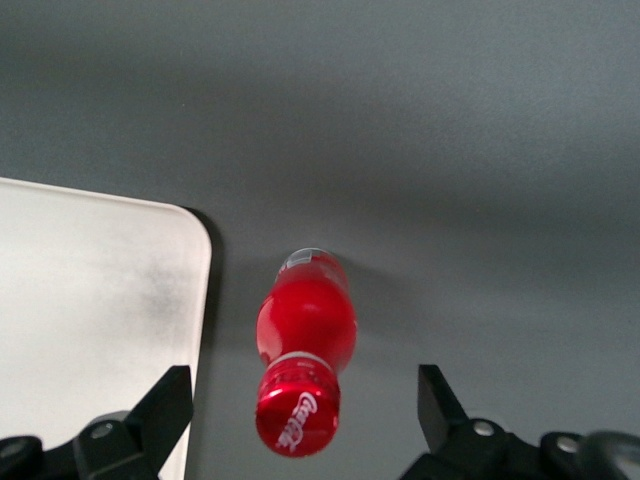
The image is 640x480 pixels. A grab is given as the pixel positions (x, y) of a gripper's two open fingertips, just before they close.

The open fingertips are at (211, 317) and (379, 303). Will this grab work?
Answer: No

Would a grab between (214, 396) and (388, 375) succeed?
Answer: Yes

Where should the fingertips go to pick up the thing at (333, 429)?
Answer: [[237, 376], [362, 379]]

